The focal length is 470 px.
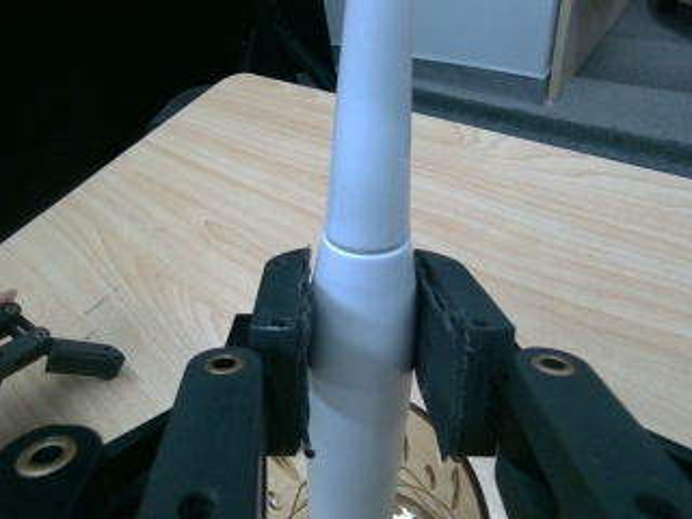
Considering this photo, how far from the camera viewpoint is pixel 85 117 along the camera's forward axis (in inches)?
48.68

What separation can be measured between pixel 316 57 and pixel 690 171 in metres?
0.97

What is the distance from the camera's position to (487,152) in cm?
34.9

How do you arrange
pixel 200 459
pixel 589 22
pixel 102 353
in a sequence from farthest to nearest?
pixel 589 22 > pixel 102 353 > pixel 200 459

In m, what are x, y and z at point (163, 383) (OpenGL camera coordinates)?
(-0.108, -0.073, -0.270)

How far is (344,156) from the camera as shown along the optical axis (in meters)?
0.08

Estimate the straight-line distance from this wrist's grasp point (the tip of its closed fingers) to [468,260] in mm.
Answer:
193

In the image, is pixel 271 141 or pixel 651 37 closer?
pixel 271 141

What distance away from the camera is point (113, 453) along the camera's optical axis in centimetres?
6.1

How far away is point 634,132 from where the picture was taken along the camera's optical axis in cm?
117.4

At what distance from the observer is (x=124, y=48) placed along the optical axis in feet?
4.08

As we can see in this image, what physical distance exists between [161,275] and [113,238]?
0.234 ft

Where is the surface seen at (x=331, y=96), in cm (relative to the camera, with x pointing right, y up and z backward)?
(-1.4, 15.4, -44.1)

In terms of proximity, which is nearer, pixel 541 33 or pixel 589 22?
pixel 541 33

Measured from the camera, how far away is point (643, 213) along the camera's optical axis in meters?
0.29

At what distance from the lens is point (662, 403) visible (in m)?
0.22

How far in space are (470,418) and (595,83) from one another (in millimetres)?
1499

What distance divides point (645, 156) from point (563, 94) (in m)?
0.31

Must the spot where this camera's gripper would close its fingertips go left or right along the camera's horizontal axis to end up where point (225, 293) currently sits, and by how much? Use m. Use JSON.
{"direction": "left", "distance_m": 0.082}

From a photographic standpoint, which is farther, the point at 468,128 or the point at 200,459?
the point at 468,128

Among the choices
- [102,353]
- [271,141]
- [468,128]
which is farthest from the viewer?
[271,141]

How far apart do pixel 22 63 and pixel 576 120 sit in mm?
1372

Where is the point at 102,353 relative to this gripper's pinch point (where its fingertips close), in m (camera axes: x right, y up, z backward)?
(-0.144, -0.049, -0.153)

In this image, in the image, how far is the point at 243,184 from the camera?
37.8 cm

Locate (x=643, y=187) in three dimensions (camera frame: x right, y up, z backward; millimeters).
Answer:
(186, 45, -304)

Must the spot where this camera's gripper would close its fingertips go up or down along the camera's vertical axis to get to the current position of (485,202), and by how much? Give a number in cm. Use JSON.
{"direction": "up", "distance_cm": 4.5}
